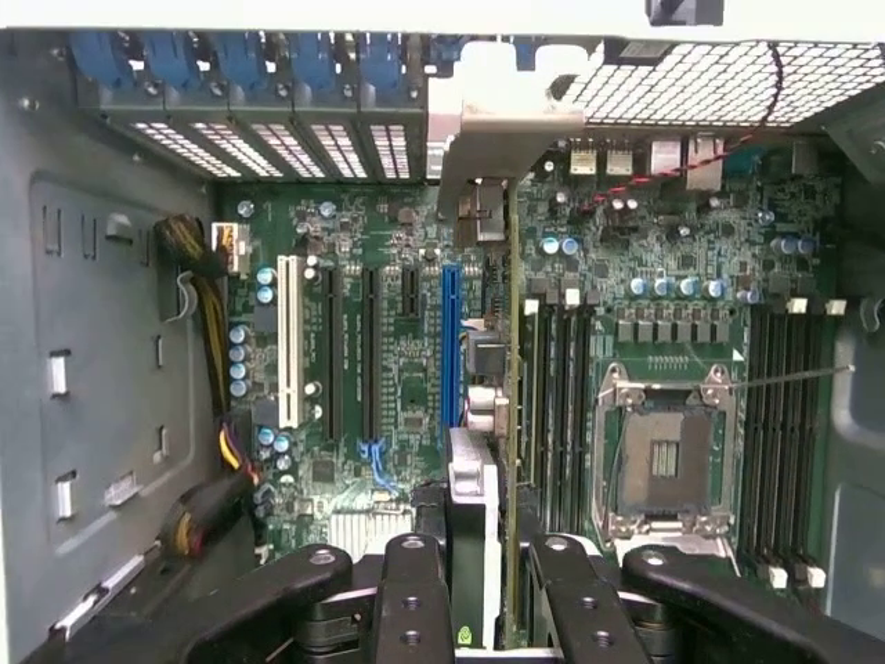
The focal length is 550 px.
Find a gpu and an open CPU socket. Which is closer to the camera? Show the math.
Gpu: at (477, 533), depth ≈ 12.7 cm
Open CPU socket: at (664, 464), depth ≈ 29.1 cm
Compare the depths: 12.7 < 29.1
Answer: gpu
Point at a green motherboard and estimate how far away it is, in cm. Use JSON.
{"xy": [401, 401], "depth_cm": 28.6}
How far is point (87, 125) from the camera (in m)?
0.174
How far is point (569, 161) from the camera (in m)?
0.274
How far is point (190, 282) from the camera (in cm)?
24.3
